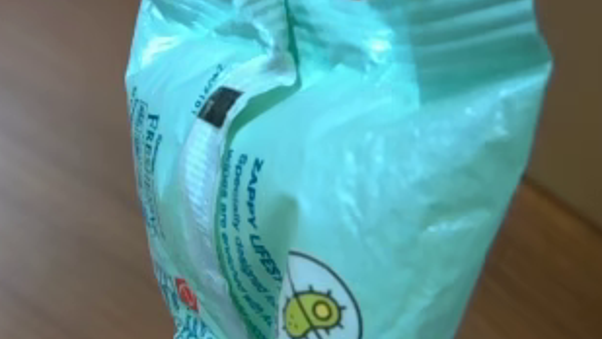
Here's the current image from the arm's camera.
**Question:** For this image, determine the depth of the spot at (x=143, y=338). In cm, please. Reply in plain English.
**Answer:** The camera is separated from the spot at (x=143, y=338) by 46.6 cm.

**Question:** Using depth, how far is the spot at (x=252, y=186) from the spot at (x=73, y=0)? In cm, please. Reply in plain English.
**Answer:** Taking depth into account, the spot at (x=252, y=186) and the spot at (x=73, y=0) are 55.2 cm apart.

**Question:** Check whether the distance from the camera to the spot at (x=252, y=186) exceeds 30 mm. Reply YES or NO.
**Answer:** YES

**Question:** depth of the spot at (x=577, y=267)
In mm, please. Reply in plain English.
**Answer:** Measured from the camera, the spot at (x=577, y=267) is 563 mm away.

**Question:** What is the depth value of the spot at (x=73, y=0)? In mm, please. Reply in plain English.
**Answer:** From the viewpoint of this photo, the spot at (x=73, y=0) is 564 mm away.

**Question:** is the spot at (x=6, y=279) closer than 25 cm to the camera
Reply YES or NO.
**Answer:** NO

